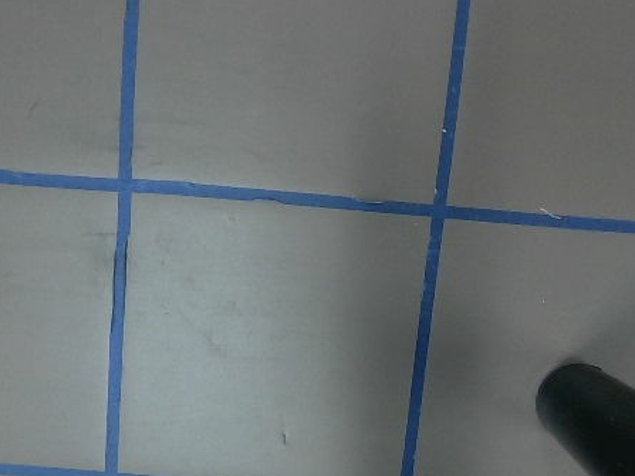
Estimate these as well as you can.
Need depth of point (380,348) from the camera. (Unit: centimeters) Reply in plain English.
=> Close to 52.2 centimeters.
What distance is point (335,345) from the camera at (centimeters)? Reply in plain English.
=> It's about 52.0 centimeters away.
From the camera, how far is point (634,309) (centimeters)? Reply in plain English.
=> I'd estimate 52.8 centimeters.
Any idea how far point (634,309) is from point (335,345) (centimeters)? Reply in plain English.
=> I get 24.0 centimeters.
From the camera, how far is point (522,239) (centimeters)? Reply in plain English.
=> Roughly 51.7 centimeters.
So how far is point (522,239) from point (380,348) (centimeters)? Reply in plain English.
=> Looks like 14.0 centimeters.
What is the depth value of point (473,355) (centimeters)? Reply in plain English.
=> I'd estimate 52.6 centimeters.
